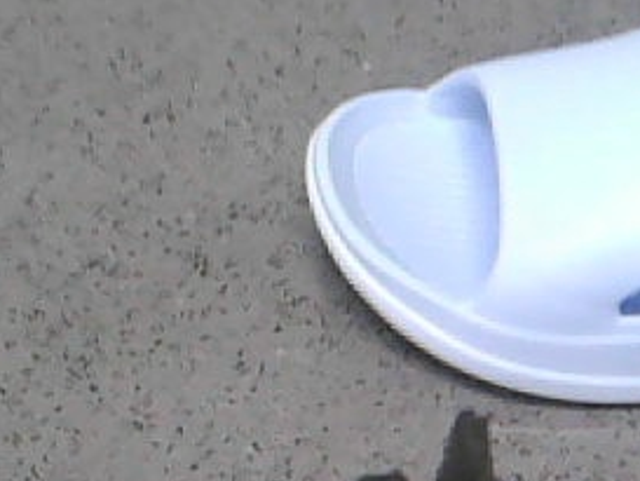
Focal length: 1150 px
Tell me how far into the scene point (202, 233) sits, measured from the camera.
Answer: 32.6 cm
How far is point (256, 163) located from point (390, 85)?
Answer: 5.2 cm
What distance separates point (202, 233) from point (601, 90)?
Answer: 11.6 cm
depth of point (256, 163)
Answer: 34.5 cm
